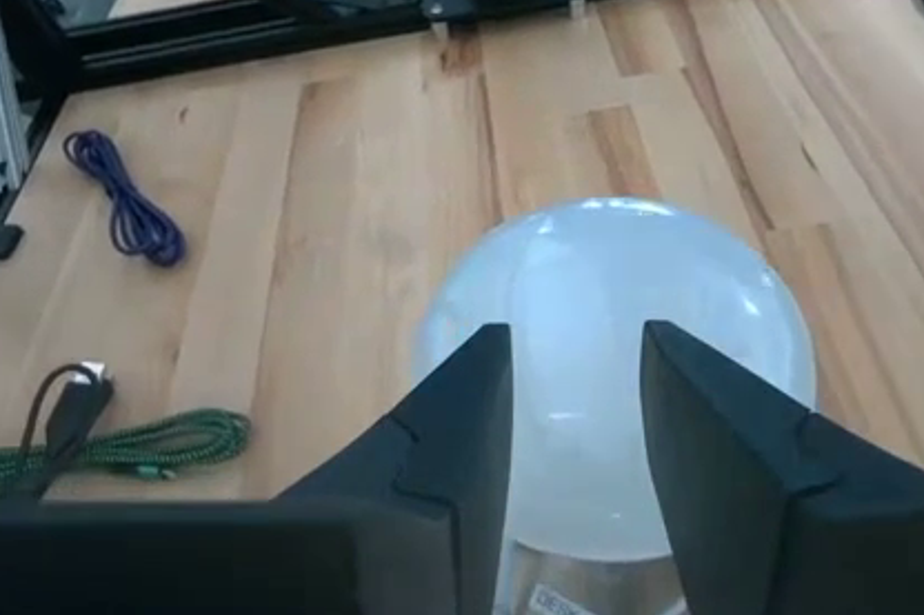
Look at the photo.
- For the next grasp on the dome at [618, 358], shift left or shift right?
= right
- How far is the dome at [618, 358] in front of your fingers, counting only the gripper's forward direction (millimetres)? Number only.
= 42
